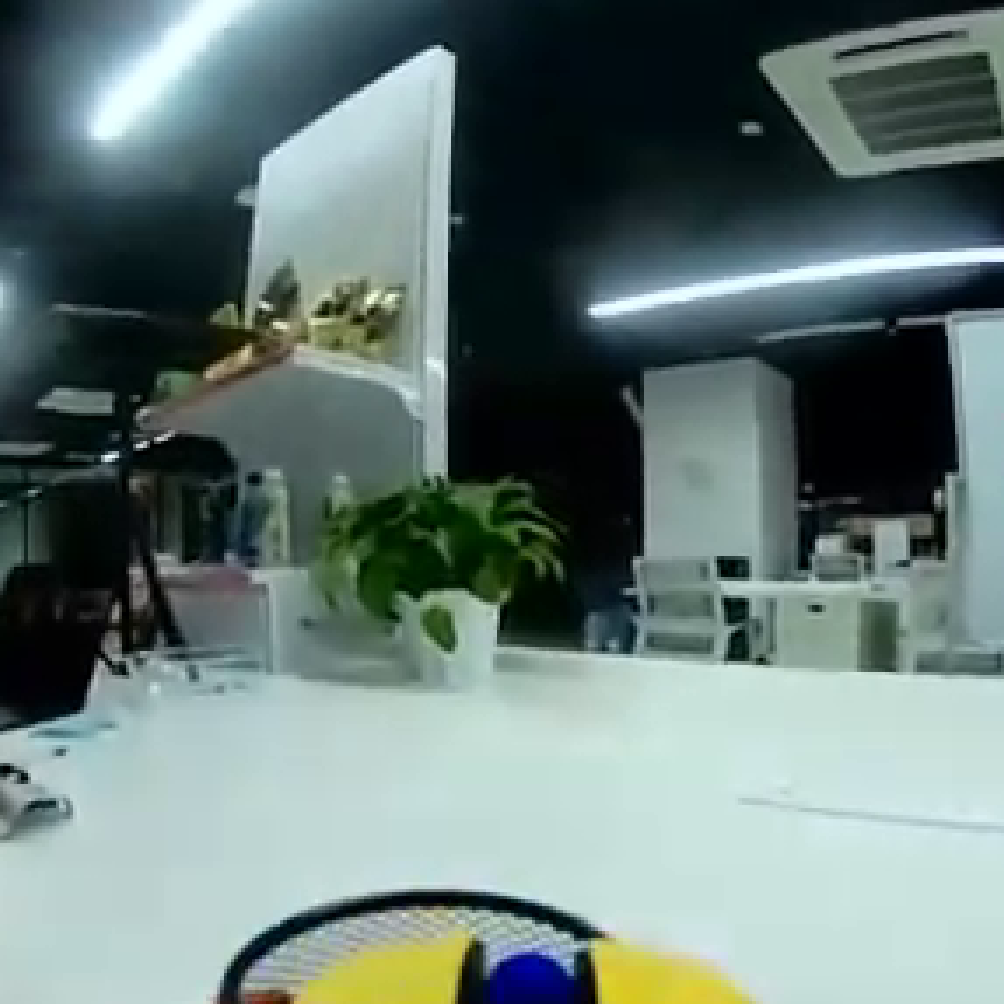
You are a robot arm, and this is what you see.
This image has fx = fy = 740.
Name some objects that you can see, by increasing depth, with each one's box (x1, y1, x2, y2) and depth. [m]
- green potted plant: [322, 479, 563, 686]; 0.997 m
- white cabinet: [770, 591, 892, 672]; 2.994 m
- office chair: [633, 556, 745, 661]; 3.660 m
- office chair: [812, 549, 871, 584]; 5.384 m

